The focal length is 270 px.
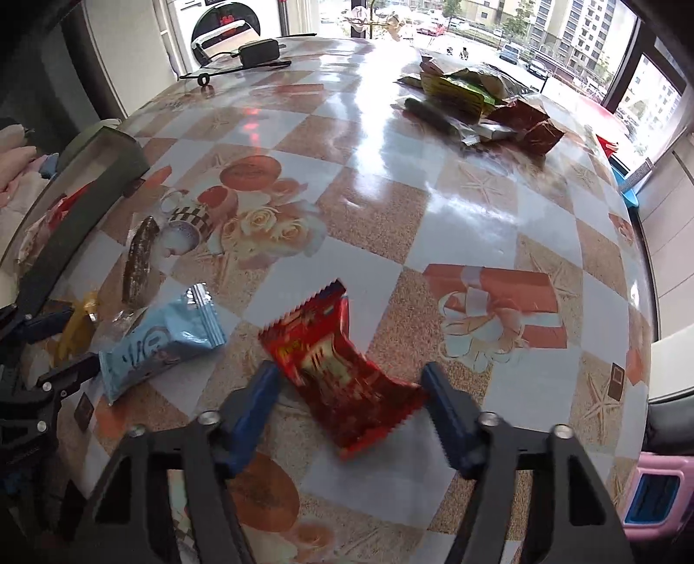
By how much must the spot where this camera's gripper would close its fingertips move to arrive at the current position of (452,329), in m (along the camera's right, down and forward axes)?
(0.052, -0.019, 0.001)

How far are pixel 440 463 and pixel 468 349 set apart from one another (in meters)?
0.059

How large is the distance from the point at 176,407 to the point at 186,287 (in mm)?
70

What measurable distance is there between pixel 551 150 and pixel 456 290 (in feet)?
0.822

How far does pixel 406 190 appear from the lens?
167 millimetres

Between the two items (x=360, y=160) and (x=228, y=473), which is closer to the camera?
(x=228, y=473)

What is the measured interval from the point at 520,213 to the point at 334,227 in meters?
0.138

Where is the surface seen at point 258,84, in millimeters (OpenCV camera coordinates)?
(-119, -278, 253)

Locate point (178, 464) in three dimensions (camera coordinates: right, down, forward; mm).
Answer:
(-53, 52, 58)

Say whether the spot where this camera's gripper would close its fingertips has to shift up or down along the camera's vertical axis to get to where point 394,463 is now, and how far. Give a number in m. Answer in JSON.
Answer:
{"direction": "down", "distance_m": 0.041}

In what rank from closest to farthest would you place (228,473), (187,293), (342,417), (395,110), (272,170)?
(228,473) → (342,417) → (187,293) → (272,170) → (395,110)

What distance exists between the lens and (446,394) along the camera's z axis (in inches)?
3.55

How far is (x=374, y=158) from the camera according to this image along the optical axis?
0.181m

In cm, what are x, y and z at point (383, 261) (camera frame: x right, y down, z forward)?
(1.8, -1.9, 14.5)

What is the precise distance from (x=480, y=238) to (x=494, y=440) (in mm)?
127

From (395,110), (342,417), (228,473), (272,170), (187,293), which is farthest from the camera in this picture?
(395,110)

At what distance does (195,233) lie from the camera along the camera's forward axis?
6.08 inches

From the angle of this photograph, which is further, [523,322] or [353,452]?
[523,322]

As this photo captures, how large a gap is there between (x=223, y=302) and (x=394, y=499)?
5.28 inches

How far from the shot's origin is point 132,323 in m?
0.122

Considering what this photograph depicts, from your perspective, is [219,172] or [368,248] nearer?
[368,248]

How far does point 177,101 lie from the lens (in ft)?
0.854

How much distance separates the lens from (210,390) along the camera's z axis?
117 millimetres

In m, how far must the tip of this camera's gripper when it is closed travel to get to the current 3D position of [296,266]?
0.063

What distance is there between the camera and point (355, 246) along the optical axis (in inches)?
5.86

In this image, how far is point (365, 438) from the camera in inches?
3.99

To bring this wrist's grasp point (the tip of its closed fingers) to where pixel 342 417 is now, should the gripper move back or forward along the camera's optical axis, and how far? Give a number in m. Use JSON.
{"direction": "back", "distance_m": 0.024}
